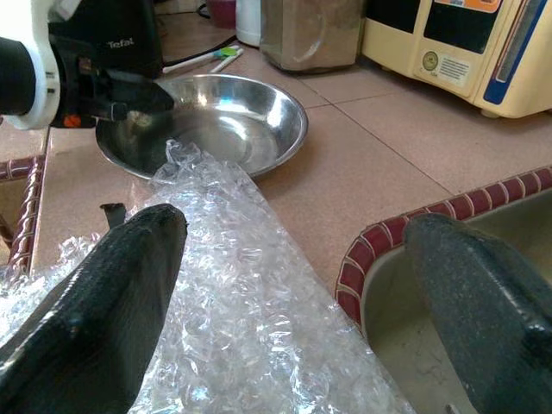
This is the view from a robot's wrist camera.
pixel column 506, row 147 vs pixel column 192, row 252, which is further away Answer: pixel column 506, row 147
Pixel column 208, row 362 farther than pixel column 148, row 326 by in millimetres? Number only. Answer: 53
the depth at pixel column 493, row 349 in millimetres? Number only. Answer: 64
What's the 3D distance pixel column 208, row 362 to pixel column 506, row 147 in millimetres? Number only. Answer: 317
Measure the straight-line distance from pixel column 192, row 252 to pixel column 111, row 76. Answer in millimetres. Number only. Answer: 166
